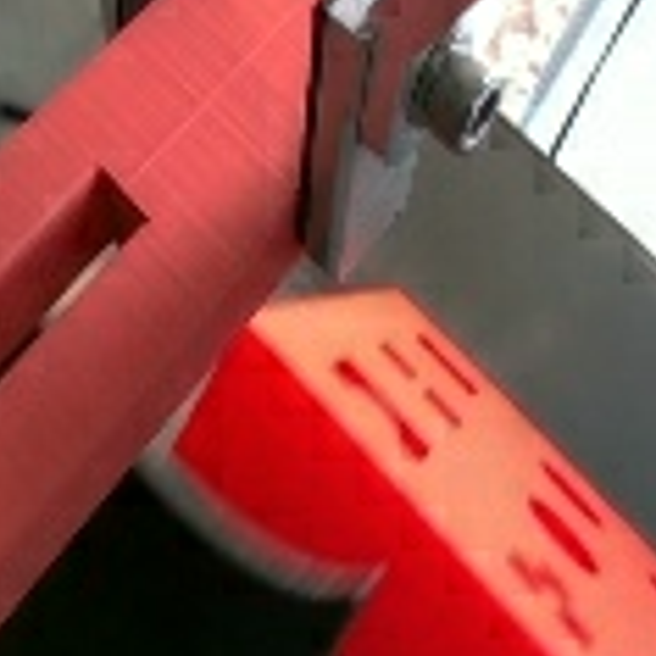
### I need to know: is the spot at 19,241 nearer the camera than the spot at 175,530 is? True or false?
True.

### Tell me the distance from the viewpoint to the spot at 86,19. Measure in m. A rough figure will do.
0.49m.

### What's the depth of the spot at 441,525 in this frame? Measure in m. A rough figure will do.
0.29m.

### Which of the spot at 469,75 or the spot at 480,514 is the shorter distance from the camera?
The spot at 469,75.

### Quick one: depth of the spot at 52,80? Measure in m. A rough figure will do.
0.46m.

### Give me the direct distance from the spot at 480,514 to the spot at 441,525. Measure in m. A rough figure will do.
0.04m.

